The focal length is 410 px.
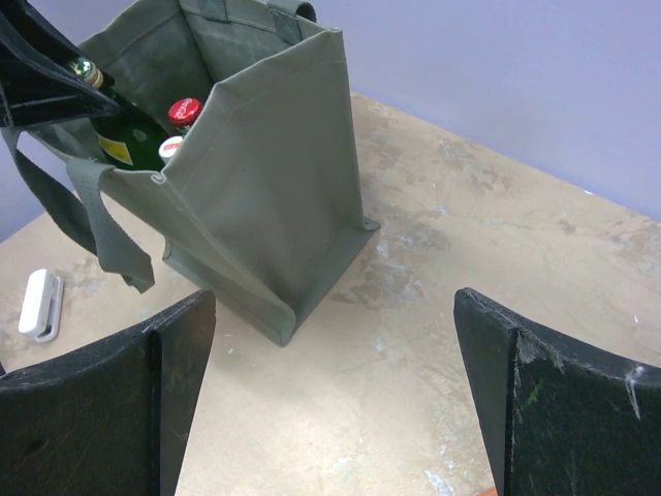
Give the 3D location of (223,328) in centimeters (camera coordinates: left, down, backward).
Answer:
(14.7, 9.7, -52.5)

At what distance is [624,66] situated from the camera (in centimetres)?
42.3

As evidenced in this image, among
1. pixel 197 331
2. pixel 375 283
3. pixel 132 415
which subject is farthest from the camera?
pixel 375 283

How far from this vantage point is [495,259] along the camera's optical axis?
511 millimetres

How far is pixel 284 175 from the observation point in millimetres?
385

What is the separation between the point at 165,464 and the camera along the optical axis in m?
0.106

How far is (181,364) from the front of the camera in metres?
0.117

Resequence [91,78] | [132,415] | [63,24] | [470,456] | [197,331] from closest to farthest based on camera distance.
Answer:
[132,415]
[197,331]
[91,78]
[470,456]
[63,24]

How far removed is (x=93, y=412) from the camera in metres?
0.075

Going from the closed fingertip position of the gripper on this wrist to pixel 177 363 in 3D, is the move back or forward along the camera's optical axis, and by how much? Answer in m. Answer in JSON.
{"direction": "back", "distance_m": 0.036}

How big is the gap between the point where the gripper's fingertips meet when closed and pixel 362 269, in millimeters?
390

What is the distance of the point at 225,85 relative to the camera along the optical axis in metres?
0.309

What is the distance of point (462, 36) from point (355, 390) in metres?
0.470

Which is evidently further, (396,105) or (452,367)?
(396,105)

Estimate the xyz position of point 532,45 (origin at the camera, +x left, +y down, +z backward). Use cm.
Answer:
(-23.2, -24.7, -47.7)

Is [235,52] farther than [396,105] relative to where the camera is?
No

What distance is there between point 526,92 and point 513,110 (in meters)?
0.033

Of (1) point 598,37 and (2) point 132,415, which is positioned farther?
(1) point 598,37

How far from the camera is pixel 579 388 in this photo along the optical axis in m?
0.072

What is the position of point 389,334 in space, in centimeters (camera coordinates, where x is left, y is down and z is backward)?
(-6.2, 9.6, -48.1)

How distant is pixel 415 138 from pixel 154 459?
63.0 cm

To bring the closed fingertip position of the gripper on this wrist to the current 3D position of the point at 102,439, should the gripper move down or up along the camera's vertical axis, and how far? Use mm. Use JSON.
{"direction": "down", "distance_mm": 21}

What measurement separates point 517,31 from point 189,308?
52.1 cm

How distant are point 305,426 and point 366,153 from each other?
421mm

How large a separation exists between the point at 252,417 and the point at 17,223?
0.611m

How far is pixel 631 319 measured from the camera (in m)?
0.440

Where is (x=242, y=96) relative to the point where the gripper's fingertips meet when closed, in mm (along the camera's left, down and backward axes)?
(74, -140, -171)
